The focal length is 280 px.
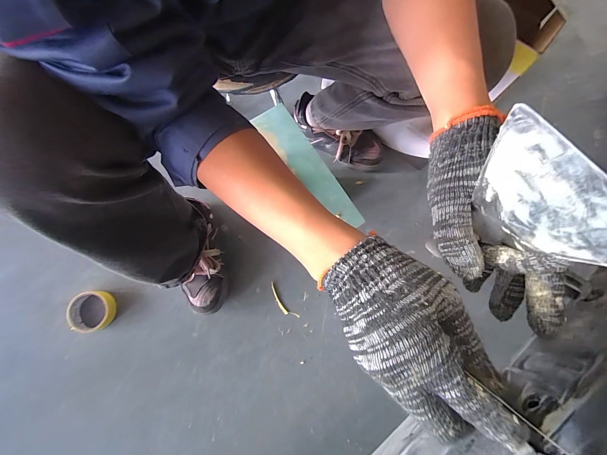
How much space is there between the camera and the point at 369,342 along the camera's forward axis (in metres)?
0.185

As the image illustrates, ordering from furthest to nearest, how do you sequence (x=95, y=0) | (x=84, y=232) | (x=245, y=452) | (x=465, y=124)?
(x=245, y=452)
(x=84, y=232)
(x=465, y=124)
(x=95, y=0)

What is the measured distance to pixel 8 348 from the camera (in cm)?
68.5

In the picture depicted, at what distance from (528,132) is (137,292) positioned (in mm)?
763

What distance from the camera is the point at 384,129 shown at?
26.48 inches

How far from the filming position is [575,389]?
21.5cm

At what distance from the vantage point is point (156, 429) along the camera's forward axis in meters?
0.616

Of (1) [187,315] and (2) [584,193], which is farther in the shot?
(1) [187,315]

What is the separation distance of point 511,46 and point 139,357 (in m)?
0.843

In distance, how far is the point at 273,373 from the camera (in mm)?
633

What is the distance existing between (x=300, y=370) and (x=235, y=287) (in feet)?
0.794

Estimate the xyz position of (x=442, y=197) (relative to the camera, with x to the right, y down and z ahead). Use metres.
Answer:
(0.104, -0.022, 0.208)

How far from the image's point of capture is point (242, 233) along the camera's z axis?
697 millimetres

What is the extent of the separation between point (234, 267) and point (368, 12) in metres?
0.554

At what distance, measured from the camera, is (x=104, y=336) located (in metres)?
0.638

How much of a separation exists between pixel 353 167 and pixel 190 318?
545 mm

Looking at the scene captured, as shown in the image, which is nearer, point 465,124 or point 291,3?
point 465,124

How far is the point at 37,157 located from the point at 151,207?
161 mm

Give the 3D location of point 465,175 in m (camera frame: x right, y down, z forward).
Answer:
(0.118, -0.038, 0.203)

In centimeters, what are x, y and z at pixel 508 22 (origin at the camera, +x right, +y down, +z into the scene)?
(21.8, -21.7, 29.5)

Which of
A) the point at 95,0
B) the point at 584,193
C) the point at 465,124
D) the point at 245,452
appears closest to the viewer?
the point at 584,193

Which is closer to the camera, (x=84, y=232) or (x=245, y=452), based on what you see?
(x=84, y=232)

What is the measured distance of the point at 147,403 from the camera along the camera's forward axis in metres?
0.622
